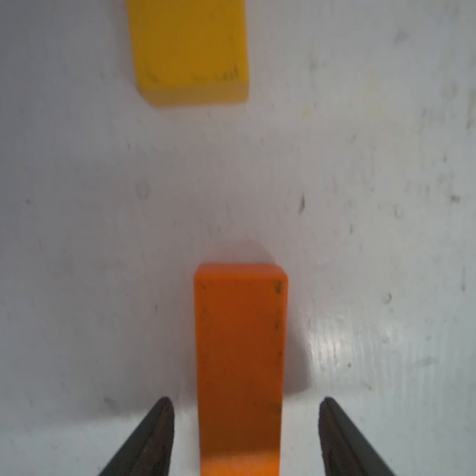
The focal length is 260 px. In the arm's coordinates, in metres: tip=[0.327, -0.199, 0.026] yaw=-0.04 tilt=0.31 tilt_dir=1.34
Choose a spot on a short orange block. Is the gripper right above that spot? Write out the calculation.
Short orange block: pixel (238, 350)
Going straight down, the gripper lands at: (232, 403)
Gap right in the image ≈ 0.002 m
Gap up in the image ≈ 0.025 m
Image right, in the arm's axes = (cos(yaw), sin(yaw)) = (cos(-0.04), sin(-0.04)) = (0.999, -0.040)
Image up, in the arm's axes = (-sin(yaw), cos(yaw)) = (0.040, 0.999)
Move = gap right × image right + gap up × image up = 0.002 × (0.999, -0.040) + 0.025 × (0.040, 0.999) = (0.003, 0.025) m
Goal = tip + move = (0.327, -0.199) + (0.003, 0.025) = (0.330, -0.174) m
Distance to move = √(0.003² + 0.025²) = 0.025 m
Lined up (within 0.02 m)? 0.025 ≥ 0.02, so no
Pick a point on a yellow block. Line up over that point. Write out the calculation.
Yellow block: pixel (189, 49)
Going straight down, the gripper lands at: (232, 403)
Gap right in the image ≈ -0.011 m
Gap up in the image ≈ 0.101 m
Image right, in the arm's axes = (cos(yaw), sin(yaw)) = (cos(-0.04), sin(-0.04)) = (0.999, -0.040)
Image up, in the arm's axes = (-sin(yaw), cos(yaw)) = (0.040, 0.999)
Move = gap right × image right + gap up × image up = -0.011 × (0.999, -0.040) + 0.101 × (0.040, 0.999) = (-0.007, 0.101) m
Goal = tip + move = (0.327, -0.199) + (-0.007, 0.101) = (0.320, -0.098) m
Distance to move = √((-0.007)² + 0.101²) = 0.101 m
Lined up already (within 0.02 m)? 0.101 ≥ 0.02, so no
